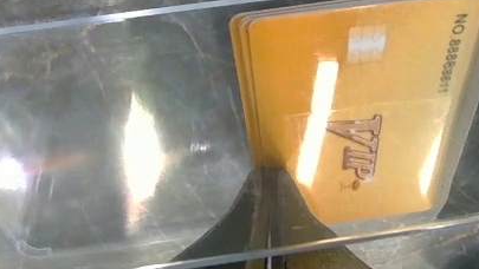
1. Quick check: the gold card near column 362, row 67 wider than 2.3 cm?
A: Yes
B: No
A
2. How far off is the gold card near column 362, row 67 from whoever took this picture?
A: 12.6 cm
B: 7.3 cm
A
